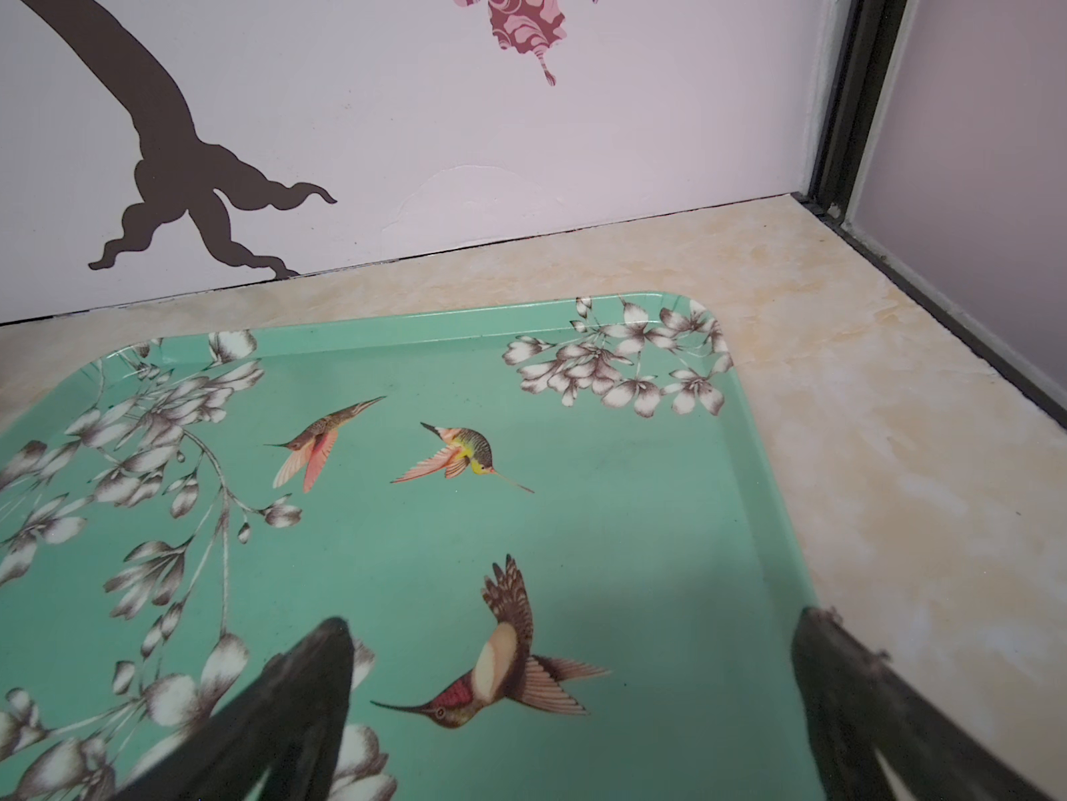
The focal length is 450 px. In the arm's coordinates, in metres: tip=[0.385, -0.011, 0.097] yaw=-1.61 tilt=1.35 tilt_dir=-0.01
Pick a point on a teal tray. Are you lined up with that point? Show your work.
Teal tray: pixel (641, 528)
Where the gripper would land if lowered vertically: (605, 760)
Error right in the image ≈ 0.021 m
Error up in the image ≈ 0.078 m
Image right, in the arm's axes = (cos(yaw), sin(yaw)) = (cos(-1.61), sin(-1.61)) = (-0.039, -0.999)
Image up, in the arm's axes = (-sin(yaw), cos(yaw)) = (0.999, -0.039)
Move = error right * image right + error up * image up = 0.021 * (-0.039, -0.999) + 0.078 * (0.999, -0.039) = (0.077, -0.024) m
New position = tip + move = (0.385, -0.011) + (0.077, -0.024) = (0.462, -0.035) m
Length of the move = sqrt(0.077^2 + (-0.024)^2) = 0.081 m
Lined up (within 0.02 m)? 0.081 >= 0.02, so no
